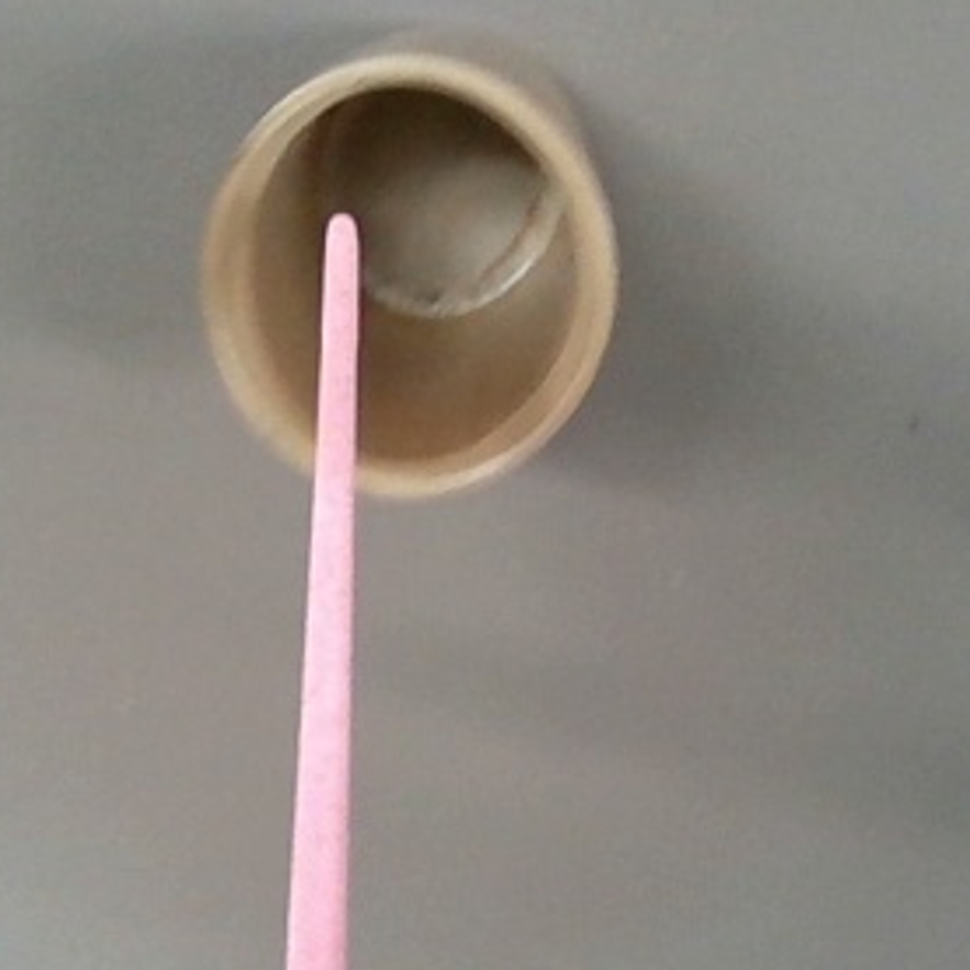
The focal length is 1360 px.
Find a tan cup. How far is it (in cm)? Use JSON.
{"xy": [442, 138], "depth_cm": 35.0}
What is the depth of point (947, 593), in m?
0.41
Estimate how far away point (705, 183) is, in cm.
36.0
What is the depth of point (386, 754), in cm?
45.3
